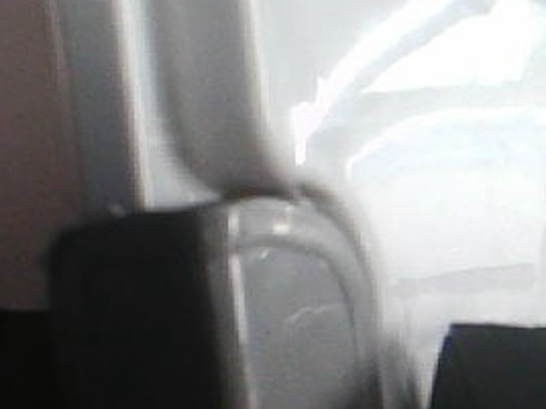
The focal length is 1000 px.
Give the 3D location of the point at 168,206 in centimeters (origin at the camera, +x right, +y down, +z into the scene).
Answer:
(-1.0, 0.0, 9.7)

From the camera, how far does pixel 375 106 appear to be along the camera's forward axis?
115 mm

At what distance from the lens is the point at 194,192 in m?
0.102

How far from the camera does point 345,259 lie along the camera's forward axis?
10.7 cm

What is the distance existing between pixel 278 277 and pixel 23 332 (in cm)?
2.7

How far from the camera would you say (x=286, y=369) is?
98 mm

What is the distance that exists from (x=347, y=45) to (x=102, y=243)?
37 millimetres

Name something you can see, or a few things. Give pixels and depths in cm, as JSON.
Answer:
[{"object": "white bin", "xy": [439, 35], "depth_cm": 12.6}, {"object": "grey end latch", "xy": [286, 340], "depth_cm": 9.8}]

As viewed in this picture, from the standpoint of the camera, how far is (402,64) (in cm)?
11.9

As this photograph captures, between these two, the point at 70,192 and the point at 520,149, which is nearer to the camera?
the point at 70,192

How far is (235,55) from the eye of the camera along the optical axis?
100mm

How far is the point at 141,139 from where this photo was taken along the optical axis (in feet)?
0.327

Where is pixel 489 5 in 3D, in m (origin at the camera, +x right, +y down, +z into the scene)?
(0.029, -0.027, 0.136)

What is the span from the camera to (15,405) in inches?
3.69

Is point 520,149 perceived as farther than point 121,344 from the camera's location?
Yes
